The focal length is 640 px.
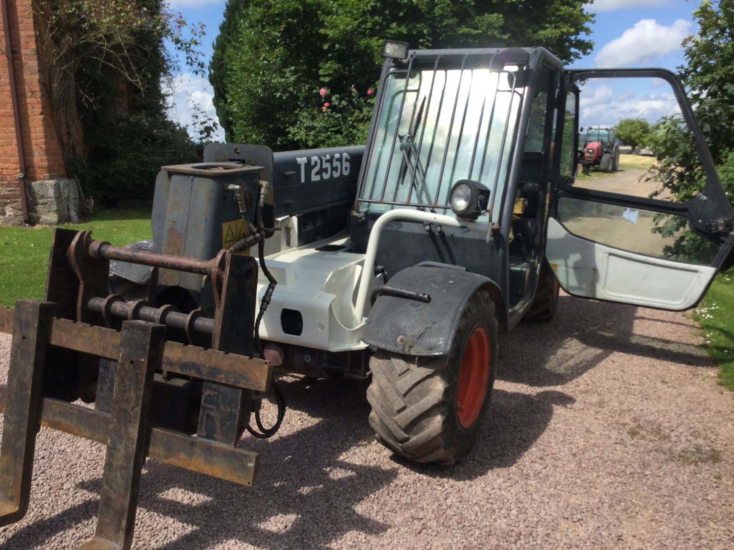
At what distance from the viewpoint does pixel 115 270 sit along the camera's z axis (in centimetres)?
364

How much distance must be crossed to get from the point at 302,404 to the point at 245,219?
5.27 feet

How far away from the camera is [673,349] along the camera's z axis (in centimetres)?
572

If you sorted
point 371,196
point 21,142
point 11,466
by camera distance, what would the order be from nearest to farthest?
point 11,466 < point 371,196 < point 21,142

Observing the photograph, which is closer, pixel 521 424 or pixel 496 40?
pixel 521 424

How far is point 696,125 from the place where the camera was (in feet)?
14.9

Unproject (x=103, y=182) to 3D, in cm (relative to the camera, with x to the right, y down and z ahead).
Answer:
(-513, -180, 1251)

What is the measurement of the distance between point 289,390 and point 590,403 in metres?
2.08

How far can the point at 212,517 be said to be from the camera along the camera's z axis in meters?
2.94

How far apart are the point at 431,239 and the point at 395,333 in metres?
0.95

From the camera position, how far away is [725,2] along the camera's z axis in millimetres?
8234

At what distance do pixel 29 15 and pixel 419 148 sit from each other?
343 inches

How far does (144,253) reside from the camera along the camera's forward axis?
2.83 meters

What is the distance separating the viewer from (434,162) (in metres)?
4.21

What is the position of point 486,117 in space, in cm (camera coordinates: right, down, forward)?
(77, -101, 413)

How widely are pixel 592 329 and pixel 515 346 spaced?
1.13m

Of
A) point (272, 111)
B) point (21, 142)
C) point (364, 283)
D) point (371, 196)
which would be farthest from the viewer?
point (272, 111)

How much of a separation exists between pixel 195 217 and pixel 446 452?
5.49 ft

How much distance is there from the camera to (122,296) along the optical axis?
3348 mm

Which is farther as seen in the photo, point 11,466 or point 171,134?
point 171,134

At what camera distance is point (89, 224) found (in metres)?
11.1

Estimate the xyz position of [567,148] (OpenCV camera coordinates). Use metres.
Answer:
(1.66, -1.04, 5.30)

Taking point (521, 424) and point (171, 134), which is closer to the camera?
point (521, 424)
